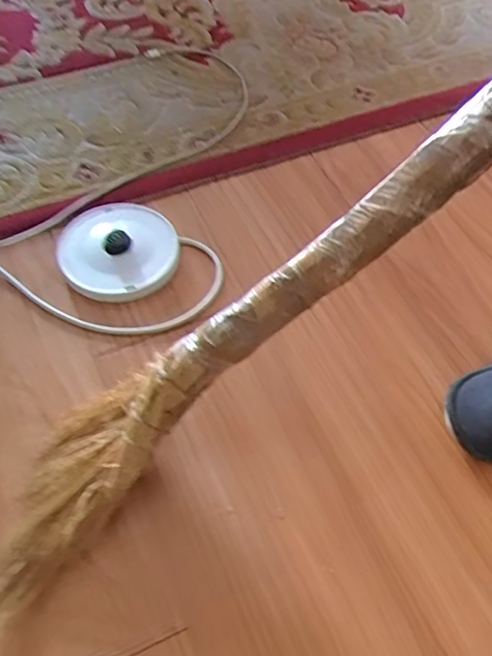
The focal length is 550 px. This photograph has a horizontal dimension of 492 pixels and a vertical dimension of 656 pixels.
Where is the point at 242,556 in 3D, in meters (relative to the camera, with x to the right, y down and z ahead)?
(-0.004, 0.215, 0.508)

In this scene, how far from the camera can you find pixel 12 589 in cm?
47.4

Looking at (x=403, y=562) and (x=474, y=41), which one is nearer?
(x=403, y=562)

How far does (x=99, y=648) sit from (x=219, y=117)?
0.722m

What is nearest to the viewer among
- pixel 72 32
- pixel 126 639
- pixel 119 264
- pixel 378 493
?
pixel 126 639

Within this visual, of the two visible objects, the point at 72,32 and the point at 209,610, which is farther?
the point at 72,32

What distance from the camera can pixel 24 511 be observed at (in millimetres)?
514

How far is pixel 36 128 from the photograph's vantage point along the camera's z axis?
84.1cm

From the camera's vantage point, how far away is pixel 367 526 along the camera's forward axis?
0.566 meters

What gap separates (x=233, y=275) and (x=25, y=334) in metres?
0.338

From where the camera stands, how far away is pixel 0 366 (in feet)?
2.077

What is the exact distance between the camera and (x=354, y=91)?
0.908 m

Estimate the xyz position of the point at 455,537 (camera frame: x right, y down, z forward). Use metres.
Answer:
(0.211, 0.211, 0.541)

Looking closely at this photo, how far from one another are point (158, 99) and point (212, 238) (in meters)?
0.252

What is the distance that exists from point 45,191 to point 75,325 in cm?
23.5

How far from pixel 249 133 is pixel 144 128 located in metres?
0.163

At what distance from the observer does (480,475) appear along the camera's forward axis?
57.2 cm

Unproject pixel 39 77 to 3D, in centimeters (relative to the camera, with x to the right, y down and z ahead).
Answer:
(-33.9, -41.1, 91.0)

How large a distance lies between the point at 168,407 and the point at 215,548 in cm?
14.0

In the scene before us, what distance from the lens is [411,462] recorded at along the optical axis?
602mm

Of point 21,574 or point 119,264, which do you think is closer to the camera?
point 21,574

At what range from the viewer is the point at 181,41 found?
968 millimetres

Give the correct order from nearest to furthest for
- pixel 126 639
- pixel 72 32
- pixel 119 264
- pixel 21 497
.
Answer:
pixel 126 639
pixel 21 497
pixel 119 264
pixel 72 32
